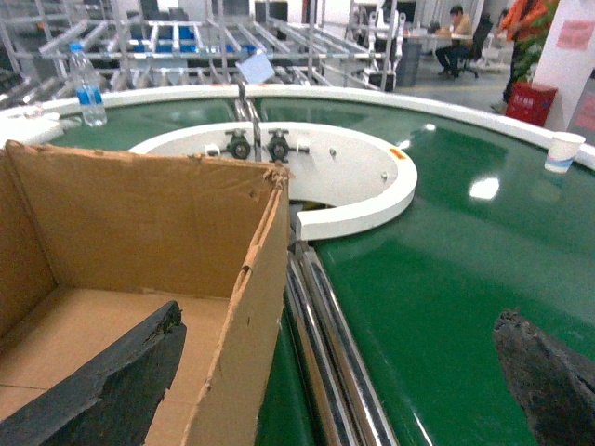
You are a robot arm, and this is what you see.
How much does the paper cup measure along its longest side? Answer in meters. Around 0.106 m, longest side.
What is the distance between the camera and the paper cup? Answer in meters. Approximately 0.916 m.
